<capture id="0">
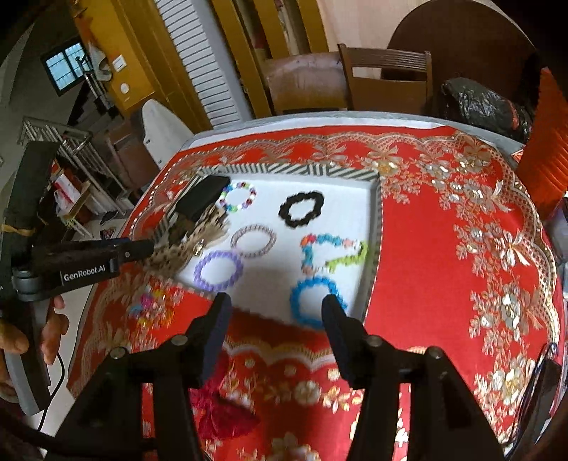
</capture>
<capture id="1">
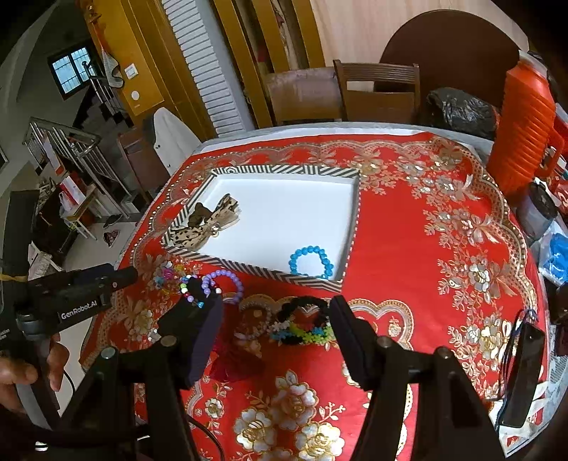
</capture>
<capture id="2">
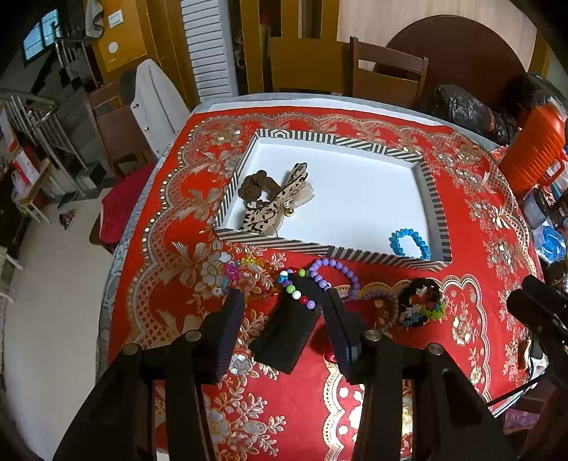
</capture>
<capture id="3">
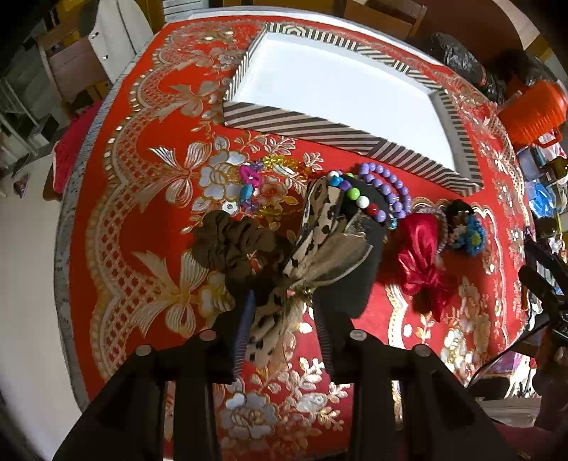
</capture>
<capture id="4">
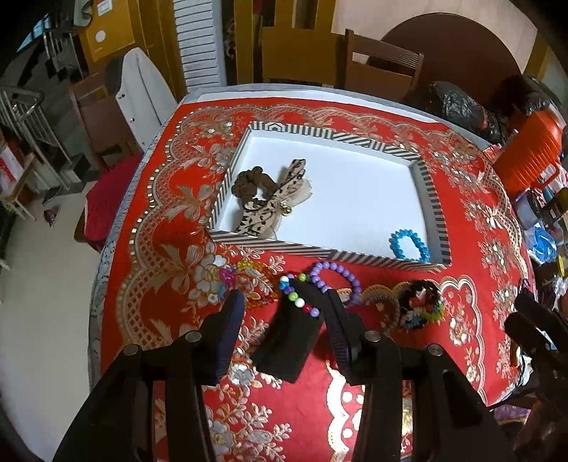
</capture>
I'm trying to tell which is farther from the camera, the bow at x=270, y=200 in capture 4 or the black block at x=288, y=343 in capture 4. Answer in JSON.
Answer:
{"answer": "bow"}
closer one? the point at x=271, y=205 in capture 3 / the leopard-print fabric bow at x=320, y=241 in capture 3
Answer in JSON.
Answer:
{"answer": "leopard-print fabric bow at x=320, y=241 in capture 3"}
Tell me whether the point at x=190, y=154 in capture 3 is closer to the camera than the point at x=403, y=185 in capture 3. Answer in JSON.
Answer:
{"answer": true}
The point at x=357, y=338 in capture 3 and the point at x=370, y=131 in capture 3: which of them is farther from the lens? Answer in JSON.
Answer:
{"answer": "point at x=370, y=131 in capture 3"}
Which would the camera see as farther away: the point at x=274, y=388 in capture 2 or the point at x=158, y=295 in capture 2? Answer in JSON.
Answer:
{"answer": "point at x=158, y=295 in capture 2"}
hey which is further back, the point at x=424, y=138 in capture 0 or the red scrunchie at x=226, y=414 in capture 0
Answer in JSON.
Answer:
{"answer": "point at x=424, y=138 in capture 0"}
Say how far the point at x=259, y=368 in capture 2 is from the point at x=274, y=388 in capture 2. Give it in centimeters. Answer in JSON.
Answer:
{"answer_cm": 2.9}
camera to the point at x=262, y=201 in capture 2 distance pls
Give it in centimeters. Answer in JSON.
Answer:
{"answer_cm": 31.4}
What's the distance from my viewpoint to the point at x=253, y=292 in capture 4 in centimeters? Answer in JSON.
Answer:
{"answer_cm": 25.1}
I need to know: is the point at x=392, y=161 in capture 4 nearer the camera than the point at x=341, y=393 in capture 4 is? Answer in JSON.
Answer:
{"answer": false}
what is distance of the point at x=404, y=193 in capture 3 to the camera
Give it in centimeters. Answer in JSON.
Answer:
{"answer_cm": 20.0}
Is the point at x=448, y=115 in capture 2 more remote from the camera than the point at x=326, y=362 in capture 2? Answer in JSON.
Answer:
{"answer": true}
